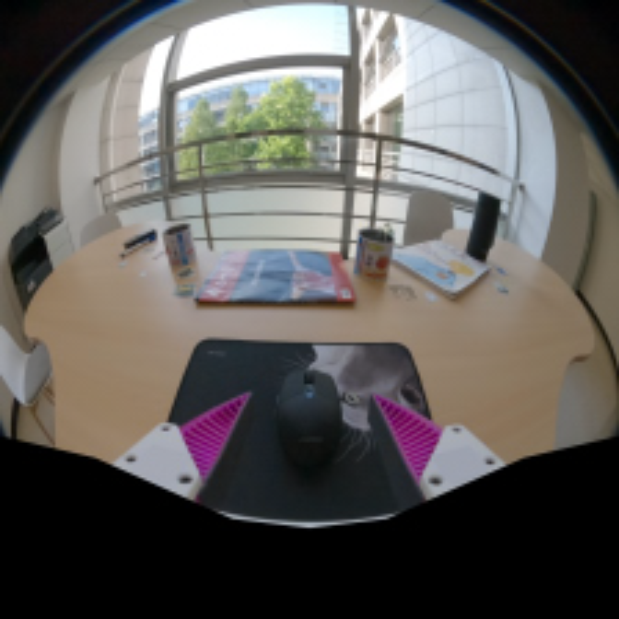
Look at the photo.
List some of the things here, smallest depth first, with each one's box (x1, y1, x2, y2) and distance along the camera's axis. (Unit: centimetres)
black mouse pad: [169, 340, 431, 522], 18.2 cm
black computer mouse: [276, 370, 343, 467], 21.2 cm
colorful mug: [354, 229, 392, 279], 43.6 cm
colorful mug: [163, 224, 196, 268], 48.6 cm
black cylindrical speaker: [467, 193, 500, 263], 50.7 cm
white book: [392, 240, 489, 298], 50.8 cm
white chair: [403, 191, 453, 246], 122.0 cm

